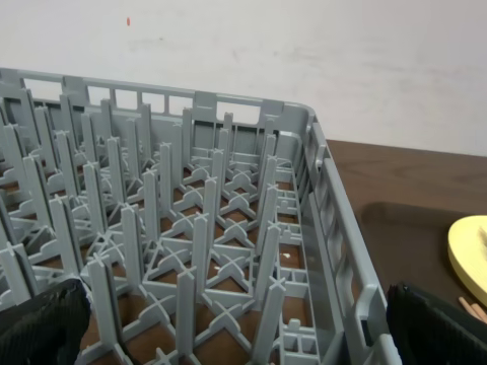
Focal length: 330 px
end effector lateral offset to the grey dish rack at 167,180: 7 cm to the left.
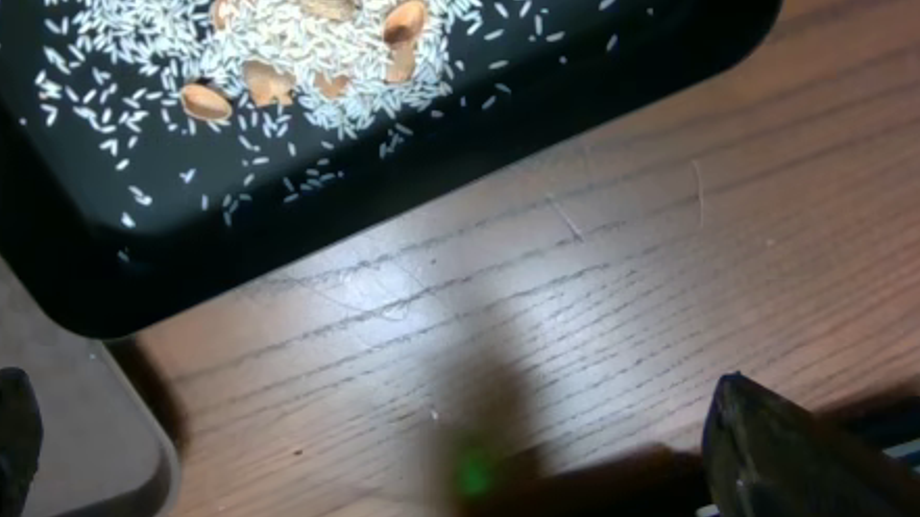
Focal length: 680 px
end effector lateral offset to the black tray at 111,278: 11 cm to the left.
